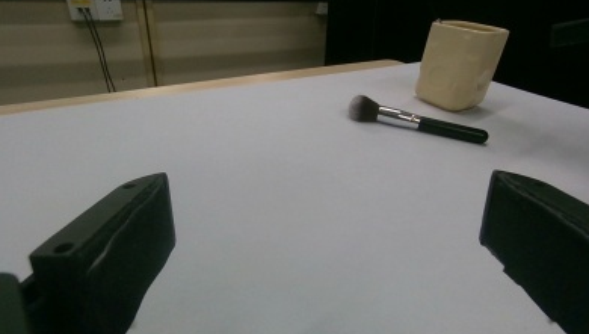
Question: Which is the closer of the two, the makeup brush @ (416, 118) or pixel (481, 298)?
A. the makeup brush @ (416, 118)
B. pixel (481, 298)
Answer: B

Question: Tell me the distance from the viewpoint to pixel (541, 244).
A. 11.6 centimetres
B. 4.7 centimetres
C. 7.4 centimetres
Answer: C

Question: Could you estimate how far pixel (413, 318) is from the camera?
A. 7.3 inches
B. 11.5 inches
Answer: A

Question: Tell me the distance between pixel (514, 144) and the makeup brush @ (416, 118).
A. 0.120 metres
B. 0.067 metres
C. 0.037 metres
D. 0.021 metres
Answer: A

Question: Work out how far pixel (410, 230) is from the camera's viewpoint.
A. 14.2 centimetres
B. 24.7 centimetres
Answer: B

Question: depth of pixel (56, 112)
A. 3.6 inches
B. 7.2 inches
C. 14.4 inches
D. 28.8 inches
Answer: C

